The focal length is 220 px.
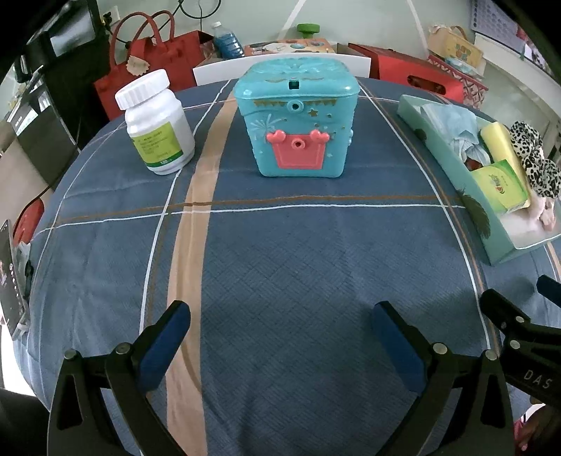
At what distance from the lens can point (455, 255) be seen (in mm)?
121

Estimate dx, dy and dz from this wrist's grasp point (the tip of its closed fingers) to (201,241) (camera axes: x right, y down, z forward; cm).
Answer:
(-5.4, -3.5, 1.2)

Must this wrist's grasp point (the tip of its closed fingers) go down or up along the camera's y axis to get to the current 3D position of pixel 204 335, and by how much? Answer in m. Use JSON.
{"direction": "down", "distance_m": 0.019}

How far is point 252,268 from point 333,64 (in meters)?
0.153

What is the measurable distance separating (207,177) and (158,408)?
18.3cm

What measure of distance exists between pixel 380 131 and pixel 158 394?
30.6cm

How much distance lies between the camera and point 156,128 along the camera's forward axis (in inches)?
5.73

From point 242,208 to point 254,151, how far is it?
0.045 meters

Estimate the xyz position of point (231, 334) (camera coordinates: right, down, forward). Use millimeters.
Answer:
(-27, 52, 111)

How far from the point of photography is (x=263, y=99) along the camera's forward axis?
0.348 feet

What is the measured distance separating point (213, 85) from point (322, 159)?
13.31 inches

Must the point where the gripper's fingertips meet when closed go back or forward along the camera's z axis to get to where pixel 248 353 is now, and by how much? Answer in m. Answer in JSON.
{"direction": "back", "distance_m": 0.026}

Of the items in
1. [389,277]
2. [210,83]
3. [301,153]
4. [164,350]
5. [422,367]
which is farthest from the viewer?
[210,83]

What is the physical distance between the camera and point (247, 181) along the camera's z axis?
0.170 meters

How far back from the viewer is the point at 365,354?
99 millimetres

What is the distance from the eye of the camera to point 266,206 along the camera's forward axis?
0.507 ft

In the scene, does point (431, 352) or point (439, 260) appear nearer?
point (431, 352)

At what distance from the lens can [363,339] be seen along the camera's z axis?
0.103m

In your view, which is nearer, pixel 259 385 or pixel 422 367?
pixel 422 367

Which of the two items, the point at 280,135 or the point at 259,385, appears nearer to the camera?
the point at 259,385

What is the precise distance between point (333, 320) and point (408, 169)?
0.152 metres

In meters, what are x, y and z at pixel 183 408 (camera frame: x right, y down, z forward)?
(-0.055, 0.096, 0.087)

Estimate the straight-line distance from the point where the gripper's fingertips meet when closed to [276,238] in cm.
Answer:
3.8

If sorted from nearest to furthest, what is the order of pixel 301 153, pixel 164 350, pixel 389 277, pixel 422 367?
pixel 422 367 < pixel 164 350 < pixel 389 277 < pixel 301 153

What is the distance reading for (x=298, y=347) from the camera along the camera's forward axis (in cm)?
10.5

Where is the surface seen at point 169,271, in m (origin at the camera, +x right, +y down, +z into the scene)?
(-0.074, 0.021, 0.132)

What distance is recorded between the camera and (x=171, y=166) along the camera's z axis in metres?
0.182
